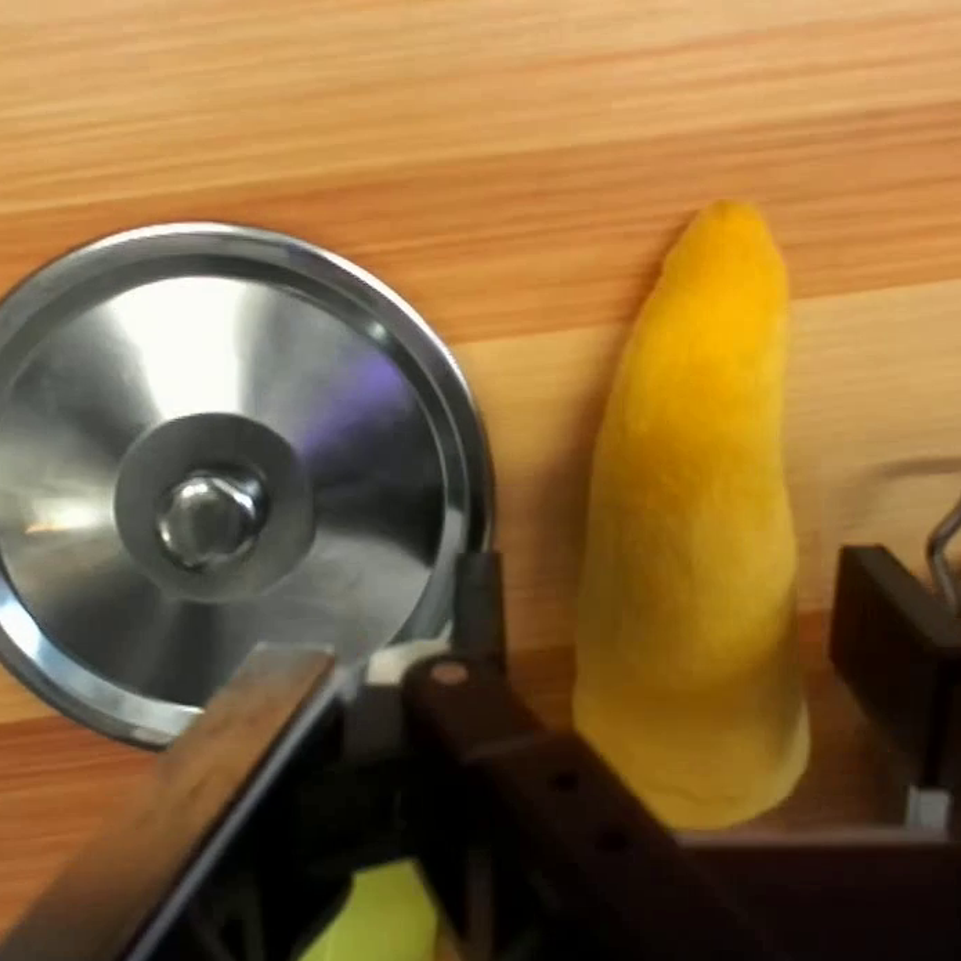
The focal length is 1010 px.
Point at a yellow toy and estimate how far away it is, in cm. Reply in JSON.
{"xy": [700, 470], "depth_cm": 16.4}
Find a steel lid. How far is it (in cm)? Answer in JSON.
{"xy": [82, 416], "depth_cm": 18.2}
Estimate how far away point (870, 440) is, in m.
0.198
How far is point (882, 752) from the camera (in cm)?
21.6
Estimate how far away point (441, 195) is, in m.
0.181
